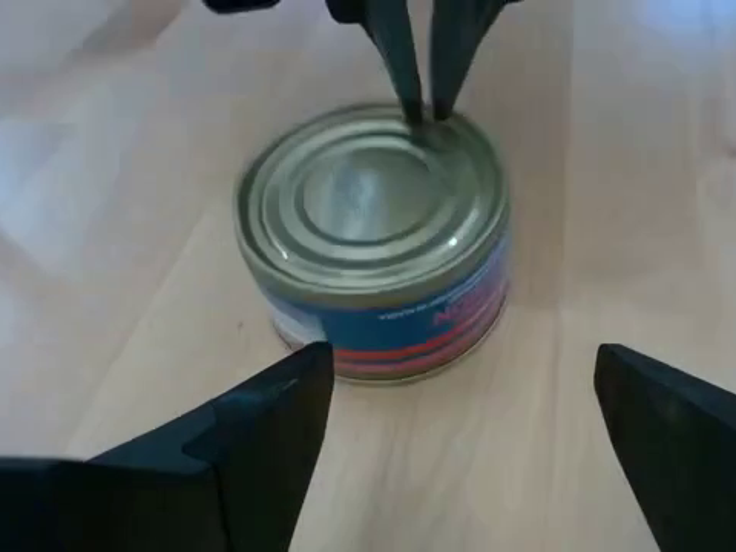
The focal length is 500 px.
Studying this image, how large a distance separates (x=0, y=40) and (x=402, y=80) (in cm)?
29.6

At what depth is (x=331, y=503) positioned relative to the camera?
13.1 centimetres

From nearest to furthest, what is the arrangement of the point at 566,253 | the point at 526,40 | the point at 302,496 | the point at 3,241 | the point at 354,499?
the point at 302,496
the point at 354,499
the point at 566,253
the point at 3,241
the point at 526,40

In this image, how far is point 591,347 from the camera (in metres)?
0.15

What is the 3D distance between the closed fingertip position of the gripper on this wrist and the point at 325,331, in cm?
3.8

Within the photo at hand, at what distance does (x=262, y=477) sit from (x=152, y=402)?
9.6 centimetres

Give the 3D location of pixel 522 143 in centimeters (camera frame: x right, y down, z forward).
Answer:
(6.5, -5.5, 20.4)

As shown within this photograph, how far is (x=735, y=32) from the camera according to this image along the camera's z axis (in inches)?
9.13

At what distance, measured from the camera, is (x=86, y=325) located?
0.18 metres

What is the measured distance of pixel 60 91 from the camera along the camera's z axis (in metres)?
0.27

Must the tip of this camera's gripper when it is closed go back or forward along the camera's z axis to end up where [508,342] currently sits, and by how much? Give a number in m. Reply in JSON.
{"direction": "forward", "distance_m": 0.043}

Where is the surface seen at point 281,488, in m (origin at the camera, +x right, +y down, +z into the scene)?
(-0.014, 0.035, 0.082)

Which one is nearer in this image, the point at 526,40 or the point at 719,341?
the point at 719,341

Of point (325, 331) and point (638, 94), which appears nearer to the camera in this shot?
point (325, 331)

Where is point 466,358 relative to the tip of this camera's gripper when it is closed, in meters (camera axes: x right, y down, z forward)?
(0.012, 0.005, 0.042)

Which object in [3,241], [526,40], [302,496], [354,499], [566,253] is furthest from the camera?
[526,40]

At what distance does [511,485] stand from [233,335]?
9.8 cm

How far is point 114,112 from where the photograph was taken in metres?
0.25

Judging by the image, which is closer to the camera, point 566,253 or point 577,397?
point 577,397

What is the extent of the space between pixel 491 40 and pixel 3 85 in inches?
10.36

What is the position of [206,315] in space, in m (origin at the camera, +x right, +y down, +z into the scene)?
(-0.055, 0.013, 0.173)

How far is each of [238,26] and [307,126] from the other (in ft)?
0.58

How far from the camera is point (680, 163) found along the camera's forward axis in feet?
0.61

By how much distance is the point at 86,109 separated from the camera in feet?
0.85

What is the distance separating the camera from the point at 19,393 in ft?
0.54

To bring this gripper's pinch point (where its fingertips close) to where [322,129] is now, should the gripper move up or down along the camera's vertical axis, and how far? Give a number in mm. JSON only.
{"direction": "up", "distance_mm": 64}

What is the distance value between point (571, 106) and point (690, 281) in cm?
9.8
